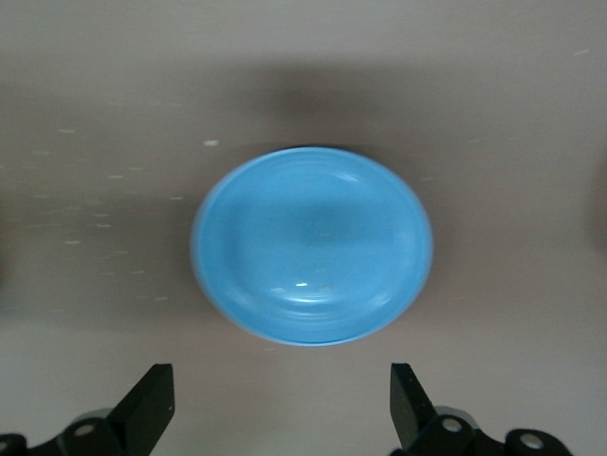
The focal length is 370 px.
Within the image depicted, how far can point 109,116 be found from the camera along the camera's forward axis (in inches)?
11.27

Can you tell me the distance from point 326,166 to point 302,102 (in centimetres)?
5.2

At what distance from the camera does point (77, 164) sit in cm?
30.5

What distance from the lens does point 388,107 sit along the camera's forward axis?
0.281 m

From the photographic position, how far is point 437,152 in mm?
297

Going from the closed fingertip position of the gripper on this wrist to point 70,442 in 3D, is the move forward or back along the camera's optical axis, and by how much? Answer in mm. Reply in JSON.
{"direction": "back", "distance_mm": 66}

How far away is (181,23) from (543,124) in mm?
282

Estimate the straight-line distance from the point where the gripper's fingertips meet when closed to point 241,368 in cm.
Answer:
27.7

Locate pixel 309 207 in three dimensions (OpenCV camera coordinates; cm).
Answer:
(0.3, -2.1, 31.4)

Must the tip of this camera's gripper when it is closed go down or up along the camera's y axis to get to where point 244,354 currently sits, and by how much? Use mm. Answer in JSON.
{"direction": "down", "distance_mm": 74}

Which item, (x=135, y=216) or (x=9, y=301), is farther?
(x=9, y=301)

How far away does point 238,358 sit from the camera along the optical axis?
1.345ft

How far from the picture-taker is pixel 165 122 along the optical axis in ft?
0.944

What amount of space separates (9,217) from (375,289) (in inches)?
13.42

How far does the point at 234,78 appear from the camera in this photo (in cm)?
27.2

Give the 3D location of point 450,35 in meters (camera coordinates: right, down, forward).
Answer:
(0.101, -0.139, 0.257)

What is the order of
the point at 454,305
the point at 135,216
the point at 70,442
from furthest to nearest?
1. the point at 454,305
2. the point at 135,216
3. the point at 70,442

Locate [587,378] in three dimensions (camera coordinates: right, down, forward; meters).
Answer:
(0.321, 0.167, 0.417)

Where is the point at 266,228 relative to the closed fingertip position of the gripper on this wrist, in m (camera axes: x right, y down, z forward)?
(-0.025, -0.065, 0.161)

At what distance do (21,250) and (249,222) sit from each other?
224mm

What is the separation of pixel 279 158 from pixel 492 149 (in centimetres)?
17.2

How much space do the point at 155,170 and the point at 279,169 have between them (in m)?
0.106

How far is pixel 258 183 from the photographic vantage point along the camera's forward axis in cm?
30.3

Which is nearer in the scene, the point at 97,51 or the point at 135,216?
the point at 97,51

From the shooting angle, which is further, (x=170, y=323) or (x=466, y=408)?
(x=466, y=408)

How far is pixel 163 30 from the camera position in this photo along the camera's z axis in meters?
0.258

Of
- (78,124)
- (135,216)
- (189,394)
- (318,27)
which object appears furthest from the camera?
(189,394)
